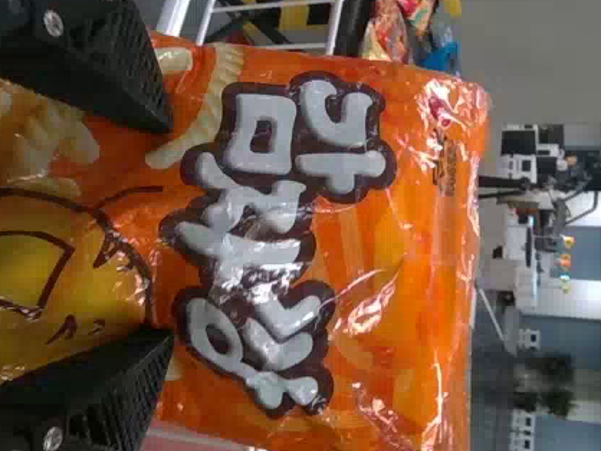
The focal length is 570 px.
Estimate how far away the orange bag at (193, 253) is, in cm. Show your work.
Actual size ≈ 11.9 cm
Opposite edges: (173, 424), (219, 44)
Apparent size = sqrt((219 - 173)^2 + (424 - 44)^2) = 383 px
Distance from the camera = focal length * actual size / apparent size = 570 * 11.9 / 383 = 17.7 cm
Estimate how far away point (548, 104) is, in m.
2.16
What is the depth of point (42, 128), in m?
0.16
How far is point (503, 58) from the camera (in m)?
2.00
